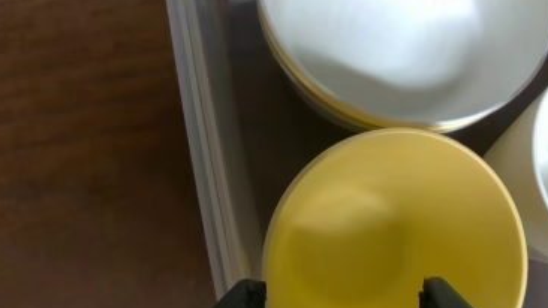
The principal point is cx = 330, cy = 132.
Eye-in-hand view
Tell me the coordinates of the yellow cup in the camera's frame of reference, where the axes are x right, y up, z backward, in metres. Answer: [0.022, -0.012, -0.160]
